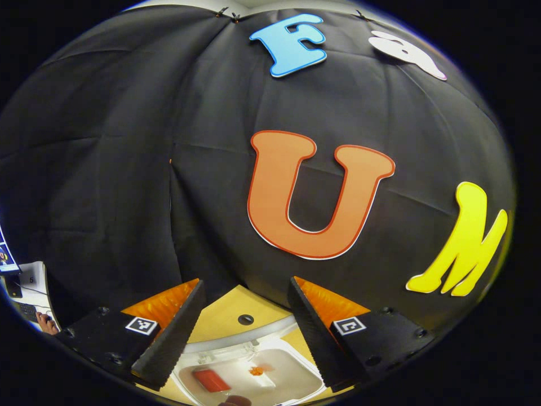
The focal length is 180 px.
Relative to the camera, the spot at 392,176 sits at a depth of 266 millimetres.
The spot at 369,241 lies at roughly 297 millimetres from the camera.
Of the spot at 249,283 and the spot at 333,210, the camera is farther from the spot at 249,283.
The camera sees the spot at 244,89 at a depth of 370 millimetres.
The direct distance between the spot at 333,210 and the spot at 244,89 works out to 388 millimetres.
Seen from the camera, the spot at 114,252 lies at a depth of 395 millimetres.
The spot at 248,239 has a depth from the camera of 418 millimetres.
